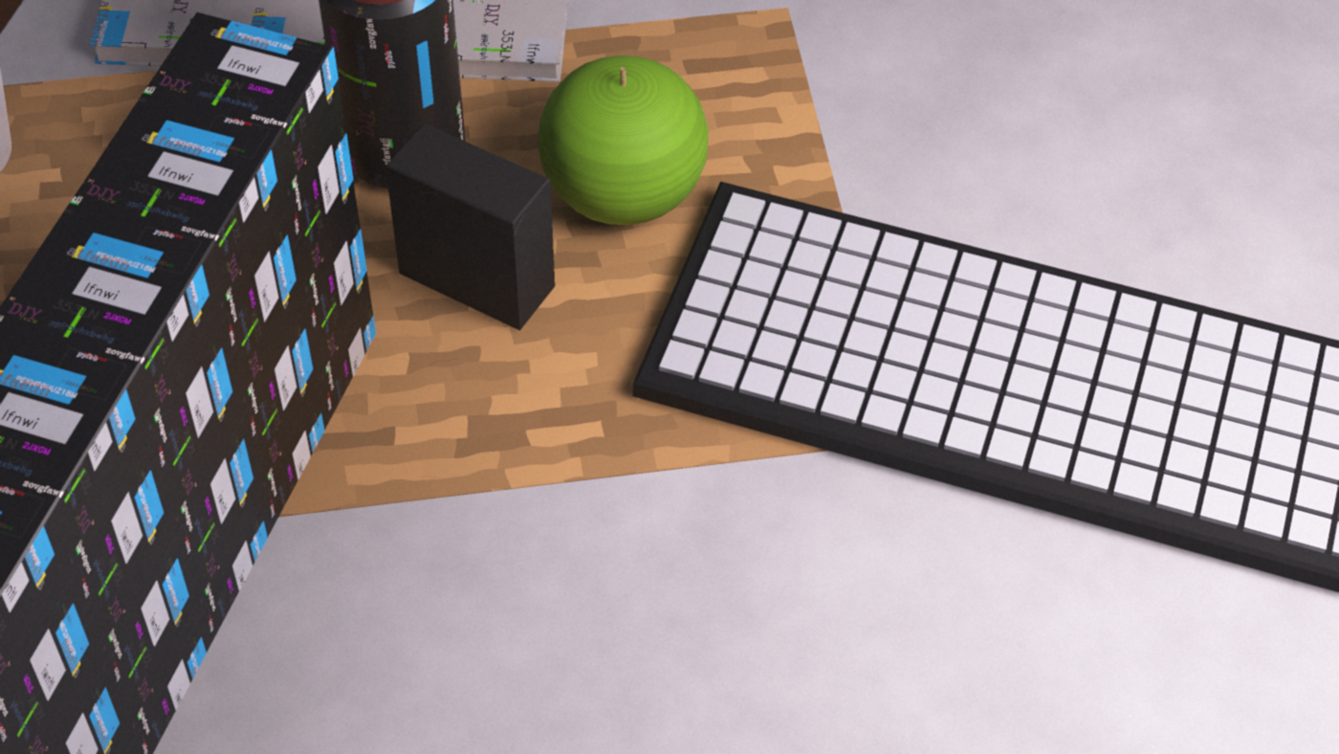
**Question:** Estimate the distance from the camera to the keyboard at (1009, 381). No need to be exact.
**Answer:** Approximately 1005 millimeters.

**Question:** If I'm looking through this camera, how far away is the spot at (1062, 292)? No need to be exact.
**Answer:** Approximately 1037 millimeters.

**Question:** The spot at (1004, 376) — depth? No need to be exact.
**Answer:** Approximately 1010 millimeters.

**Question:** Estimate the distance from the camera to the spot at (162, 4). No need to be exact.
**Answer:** Approximately 1149 millimeters.

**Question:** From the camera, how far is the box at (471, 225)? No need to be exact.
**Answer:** Approximately 996 millimeters.

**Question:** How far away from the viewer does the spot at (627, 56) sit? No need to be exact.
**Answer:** Approximately 1053 millimeters.

